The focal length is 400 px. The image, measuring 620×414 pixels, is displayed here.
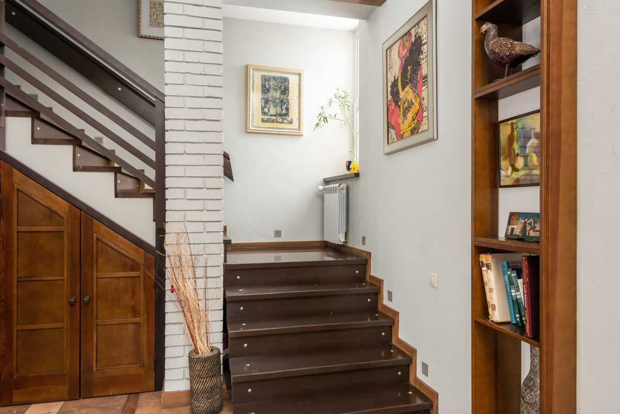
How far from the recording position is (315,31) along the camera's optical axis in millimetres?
4992

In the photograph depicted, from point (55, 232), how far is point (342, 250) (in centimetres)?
260

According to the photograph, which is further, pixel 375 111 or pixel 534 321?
pixel 375 111

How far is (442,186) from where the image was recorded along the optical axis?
2402mm

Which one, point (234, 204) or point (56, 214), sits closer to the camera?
point (56, 214)

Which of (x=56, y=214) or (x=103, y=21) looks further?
(x=103, y=21)

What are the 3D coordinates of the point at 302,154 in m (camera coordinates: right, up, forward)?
(-0.09, 0.65, 4.98)

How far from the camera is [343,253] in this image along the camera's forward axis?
4117 millimetres

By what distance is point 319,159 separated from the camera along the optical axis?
16.5 feet

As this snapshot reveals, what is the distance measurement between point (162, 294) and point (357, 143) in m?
3.15

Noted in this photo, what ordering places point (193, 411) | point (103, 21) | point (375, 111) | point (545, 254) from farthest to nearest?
point (103, 21)
point (375, 111)
point (193, 411)
point (545, 254)

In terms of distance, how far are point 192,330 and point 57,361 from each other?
975 mm

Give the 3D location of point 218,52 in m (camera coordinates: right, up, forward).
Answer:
(-0.62, 1.04, 2.70)

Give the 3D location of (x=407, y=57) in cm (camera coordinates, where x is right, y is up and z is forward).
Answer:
(70, 106, 285)

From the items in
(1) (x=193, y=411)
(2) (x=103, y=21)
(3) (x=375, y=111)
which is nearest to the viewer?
(1) (x=193, y=411)

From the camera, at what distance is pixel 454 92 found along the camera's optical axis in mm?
2293

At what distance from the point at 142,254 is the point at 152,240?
121mm

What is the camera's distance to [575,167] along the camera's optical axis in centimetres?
137

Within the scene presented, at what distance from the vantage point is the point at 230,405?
8.76 feet

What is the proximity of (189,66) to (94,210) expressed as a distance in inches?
46.1

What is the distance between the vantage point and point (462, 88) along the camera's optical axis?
7.25 ft

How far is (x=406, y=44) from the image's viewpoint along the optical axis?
2865 millimetres

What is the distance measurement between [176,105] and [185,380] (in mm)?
1848
